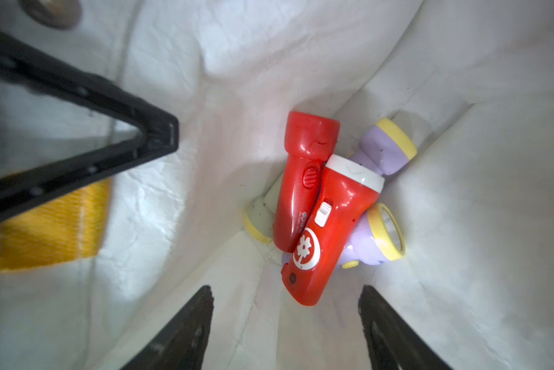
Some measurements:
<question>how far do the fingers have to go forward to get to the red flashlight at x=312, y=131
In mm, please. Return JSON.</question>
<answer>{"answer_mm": 93}</answer>
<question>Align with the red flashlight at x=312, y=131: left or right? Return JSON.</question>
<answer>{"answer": "right"}</answer>
